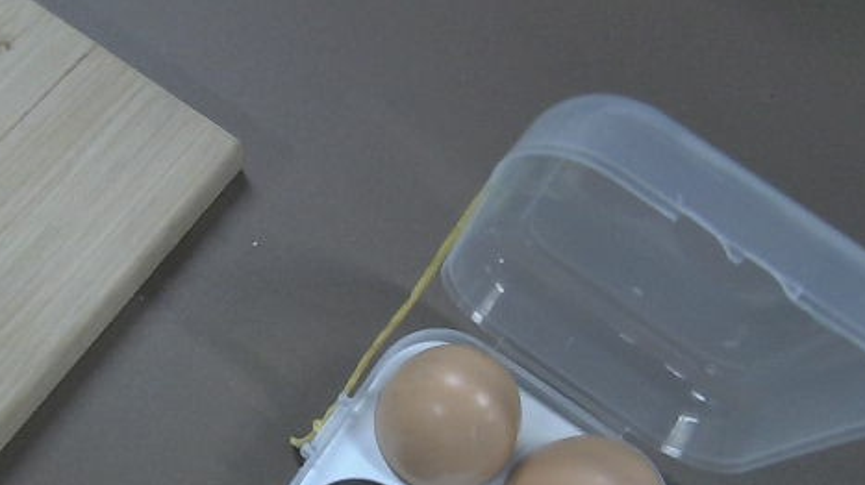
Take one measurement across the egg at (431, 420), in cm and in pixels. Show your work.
Actual size ≈ 4.2 cm
Edges: (375, 420), (519, 420)
Size in the image = 519 - 375 = 144 px
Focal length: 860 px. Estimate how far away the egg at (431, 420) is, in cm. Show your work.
Depth = focal length · actual size / size in the image = 860 · 4.2 / 144 = 25.1 cm
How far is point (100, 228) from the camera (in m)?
0.28
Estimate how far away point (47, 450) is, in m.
0.28
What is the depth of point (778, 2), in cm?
38.4
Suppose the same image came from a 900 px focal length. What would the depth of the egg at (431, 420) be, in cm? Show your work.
Depth = focal length · actual size / size in the image = 900 · 4.2 / 144 = 26.2 cm
